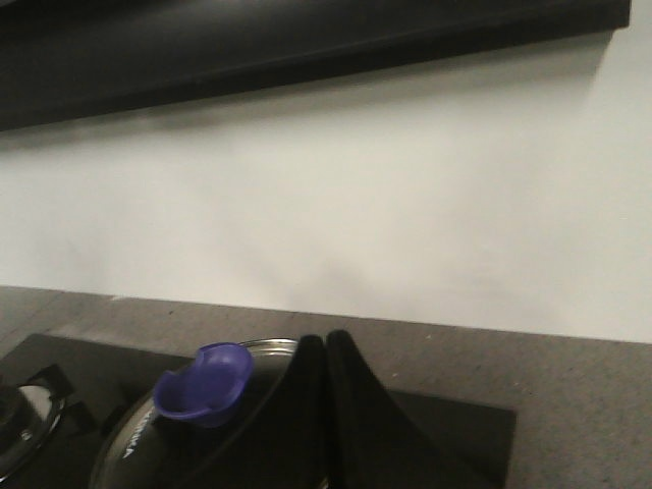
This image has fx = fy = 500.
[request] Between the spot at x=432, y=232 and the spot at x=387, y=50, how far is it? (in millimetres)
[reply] 207 millimetres
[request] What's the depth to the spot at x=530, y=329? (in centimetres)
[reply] 53.3 centimetres
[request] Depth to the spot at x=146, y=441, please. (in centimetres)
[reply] 34.8 centimetres
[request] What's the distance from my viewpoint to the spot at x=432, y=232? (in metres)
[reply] 0.513 metres
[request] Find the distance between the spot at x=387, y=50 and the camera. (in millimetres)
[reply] 368 millimetres
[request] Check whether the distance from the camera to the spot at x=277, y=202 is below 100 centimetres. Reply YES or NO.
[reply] YES
